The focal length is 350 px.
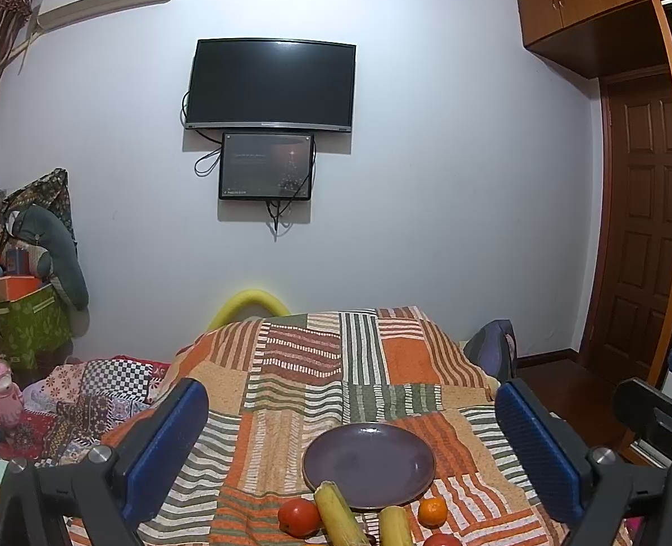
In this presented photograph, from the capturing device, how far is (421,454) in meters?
0.459

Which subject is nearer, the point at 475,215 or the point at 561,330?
the point at 475,215

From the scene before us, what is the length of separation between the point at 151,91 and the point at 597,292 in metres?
2.825

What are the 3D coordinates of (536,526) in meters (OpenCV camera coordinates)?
(0.248, 0.318, 0.290)

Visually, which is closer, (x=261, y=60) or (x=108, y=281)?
(x=261, y=60)

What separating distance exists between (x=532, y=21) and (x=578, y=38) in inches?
12.81

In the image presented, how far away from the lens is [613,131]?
1568 mm

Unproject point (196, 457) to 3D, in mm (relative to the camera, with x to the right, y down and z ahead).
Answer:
(-215, 276, 439)

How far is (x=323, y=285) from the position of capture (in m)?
1.603

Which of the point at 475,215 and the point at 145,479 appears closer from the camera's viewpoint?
the point at 145,479

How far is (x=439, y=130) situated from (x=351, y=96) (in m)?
0.481

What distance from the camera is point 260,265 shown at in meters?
1.532

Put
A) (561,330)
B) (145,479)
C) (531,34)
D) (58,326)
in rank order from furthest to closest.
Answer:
1. (561,330)
2. (531,34)
3. (58,326)
4. (145,479)

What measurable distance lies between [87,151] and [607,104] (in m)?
3.061

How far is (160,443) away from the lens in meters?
0.080

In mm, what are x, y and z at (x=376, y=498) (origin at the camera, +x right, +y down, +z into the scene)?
(50, 294, 378)

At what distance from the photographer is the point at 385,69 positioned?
4.762 feet

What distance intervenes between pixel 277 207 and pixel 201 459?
120.1cm

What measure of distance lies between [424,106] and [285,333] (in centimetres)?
132.3

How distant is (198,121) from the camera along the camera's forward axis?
1.285 meters

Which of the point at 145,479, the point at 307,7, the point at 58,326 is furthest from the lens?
the point at 307,7

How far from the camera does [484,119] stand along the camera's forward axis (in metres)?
1.587

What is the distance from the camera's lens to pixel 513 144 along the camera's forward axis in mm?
1646
